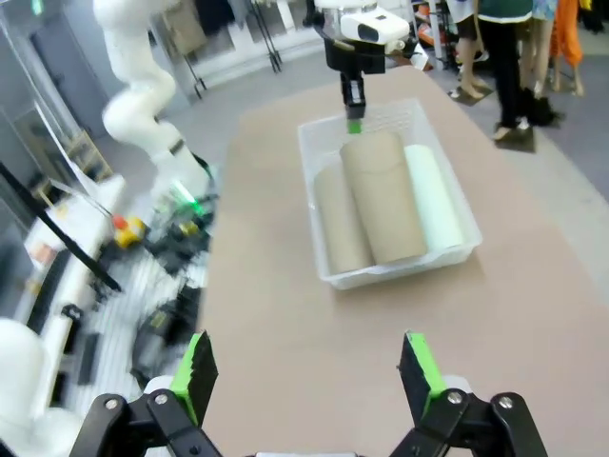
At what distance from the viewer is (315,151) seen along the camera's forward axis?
0.589 meters

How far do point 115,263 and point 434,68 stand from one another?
114.23 inches

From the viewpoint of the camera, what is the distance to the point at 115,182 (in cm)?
118.9

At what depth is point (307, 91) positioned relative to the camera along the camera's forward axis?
3.253 ft

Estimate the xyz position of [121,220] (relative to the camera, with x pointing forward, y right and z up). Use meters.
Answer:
(0.924, -0.548, 0.061)

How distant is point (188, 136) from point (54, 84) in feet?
8.710

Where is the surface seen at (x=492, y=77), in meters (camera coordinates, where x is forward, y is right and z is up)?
(2.350, 1.531, 1.348)

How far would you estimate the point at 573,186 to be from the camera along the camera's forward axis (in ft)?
4.792

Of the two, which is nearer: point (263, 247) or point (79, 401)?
point (263, 247)

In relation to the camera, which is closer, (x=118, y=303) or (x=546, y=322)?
(x=546, y=322)

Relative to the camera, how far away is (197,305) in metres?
0.737

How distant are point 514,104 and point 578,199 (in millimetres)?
659

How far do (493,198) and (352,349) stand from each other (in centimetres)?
34.1

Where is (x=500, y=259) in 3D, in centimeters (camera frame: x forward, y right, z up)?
(44.4, 27.9, -2.6)

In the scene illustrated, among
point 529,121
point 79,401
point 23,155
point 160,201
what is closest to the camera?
point 79,401

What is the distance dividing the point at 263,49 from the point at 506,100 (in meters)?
2.866

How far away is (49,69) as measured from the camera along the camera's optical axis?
3.327 m

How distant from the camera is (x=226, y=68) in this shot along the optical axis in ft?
12.144

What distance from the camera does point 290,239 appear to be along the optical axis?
594mm

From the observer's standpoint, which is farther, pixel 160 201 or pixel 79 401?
pixel 160 201

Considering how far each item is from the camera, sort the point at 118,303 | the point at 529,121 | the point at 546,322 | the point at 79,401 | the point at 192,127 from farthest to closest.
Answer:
the point at 192,127 → the point at 529,121 → the point at 118,303 → the point at 79,401 → the point at 546,322

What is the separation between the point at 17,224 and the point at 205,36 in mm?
2752

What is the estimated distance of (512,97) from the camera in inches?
63.94
